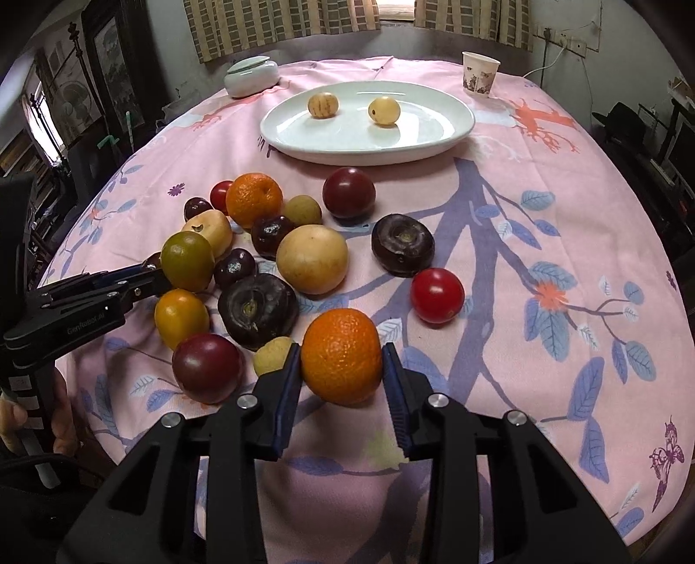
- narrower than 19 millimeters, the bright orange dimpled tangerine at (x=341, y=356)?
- no
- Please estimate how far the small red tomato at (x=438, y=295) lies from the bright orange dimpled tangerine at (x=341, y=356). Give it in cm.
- They're about 6.4 centimeters apart.
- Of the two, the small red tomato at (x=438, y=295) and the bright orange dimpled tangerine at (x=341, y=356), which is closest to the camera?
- It looks like the bright orange dimpled tangerine is nearer.
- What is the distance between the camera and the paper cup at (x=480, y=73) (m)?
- That's 0.315 meters.
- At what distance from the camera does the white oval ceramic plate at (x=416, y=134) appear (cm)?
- I'd estimate 26.4 centimeters.
